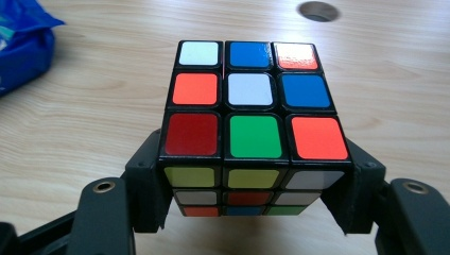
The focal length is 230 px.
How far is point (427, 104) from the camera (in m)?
0.19
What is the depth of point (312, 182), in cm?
7.5
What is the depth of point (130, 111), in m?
0.18
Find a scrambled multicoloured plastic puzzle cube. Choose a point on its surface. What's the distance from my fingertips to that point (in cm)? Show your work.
Where the fingertips would meet: at (242, 145), depth ≈ 11.2 cm
Scrambled multicoloured plastic puzzle cube: at (254, 150), depth ≈ 6.9 cm
Forward = object depth − fingertip depth = 6.9 − 11.2 = -4.3 cm
Right of the fingertips ≈ 0.0 cm
Down from the fingertips ≈ -0.2 cm
Total distance = √(forward² + right² + down²) = √((-4.3)² + 0.0² + (-0.2)²) = 4.3 cm
